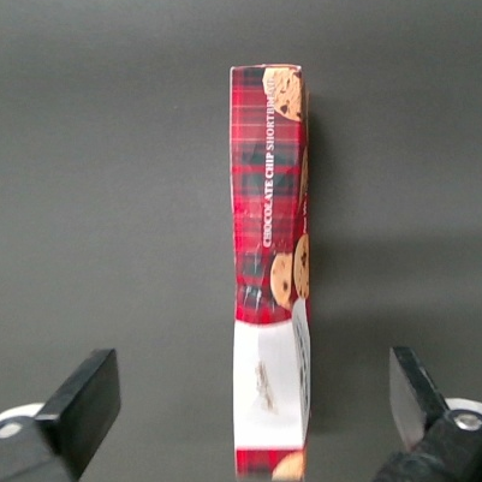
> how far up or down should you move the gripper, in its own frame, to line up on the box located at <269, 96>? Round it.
0.09 metres up
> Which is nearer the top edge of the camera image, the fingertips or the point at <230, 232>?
the point at <230, 232>
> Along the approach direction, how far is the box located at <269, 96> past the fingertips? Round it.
~0.11 metres
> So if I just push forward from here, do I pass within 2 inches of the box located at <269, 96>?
no
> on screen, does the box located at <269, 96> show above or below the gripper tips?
above
